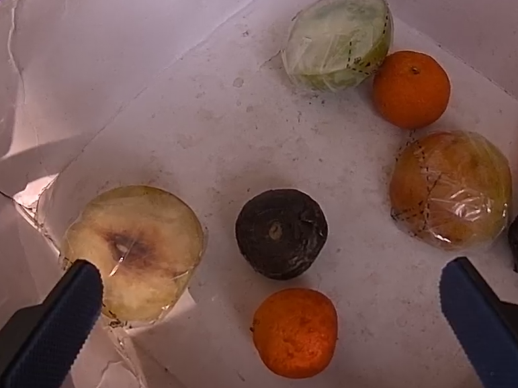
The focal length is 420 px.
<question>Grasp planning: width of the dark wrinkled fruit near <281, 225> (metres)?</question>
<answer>about 0.038 metres</answer>
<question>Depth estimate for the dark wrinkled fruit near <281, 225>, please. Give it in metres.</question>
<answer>about 0.171 metres</answer>
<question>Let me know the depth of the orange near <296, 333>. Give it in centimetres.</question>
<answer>about 14.4 centimetres</answer>
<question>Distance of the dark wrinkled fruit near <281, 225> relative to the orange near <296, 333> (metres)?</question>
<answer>about 0.046 metres</answer>
